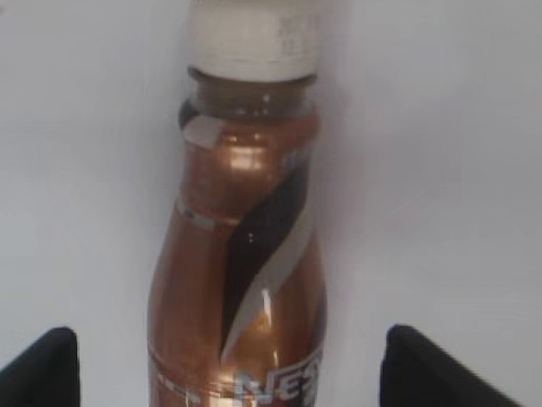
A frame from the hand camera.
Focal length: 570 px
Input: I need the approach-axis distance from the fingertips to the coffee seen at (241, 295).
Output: The coffee seen at (241, 295): 3.4 centimeters.
